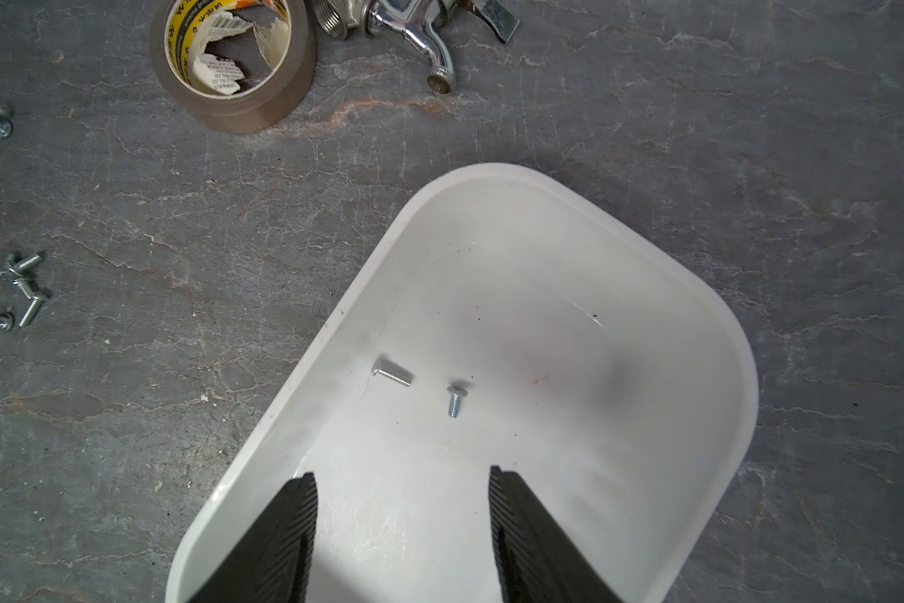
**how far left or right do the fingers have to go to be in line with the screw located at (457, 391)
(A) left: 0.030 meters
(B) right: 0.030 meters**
(B)

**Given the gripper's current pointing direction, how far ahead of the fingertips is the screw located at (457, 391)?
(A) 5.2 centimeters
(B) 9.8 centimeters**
(B)

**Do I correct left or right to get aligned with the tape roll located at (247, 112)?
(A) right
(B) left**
(B)

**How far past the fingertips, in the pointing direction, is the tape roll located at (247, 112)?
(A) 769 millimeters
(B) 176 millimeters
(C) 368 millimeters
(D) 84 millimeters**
(B)

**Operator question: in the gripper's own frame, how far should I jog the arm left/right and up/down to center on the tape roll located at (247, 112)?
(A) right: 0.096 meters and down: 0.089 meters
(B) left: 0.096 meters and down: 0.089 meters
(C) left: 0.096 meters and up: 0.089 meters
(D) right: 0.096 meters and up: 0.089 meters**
(C)

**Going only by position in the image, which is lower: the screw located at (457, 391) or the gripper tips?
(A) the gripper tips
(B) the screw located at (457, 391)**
(A)

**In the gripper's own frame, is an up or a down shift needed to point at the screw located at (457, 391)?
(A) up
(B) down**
(B)

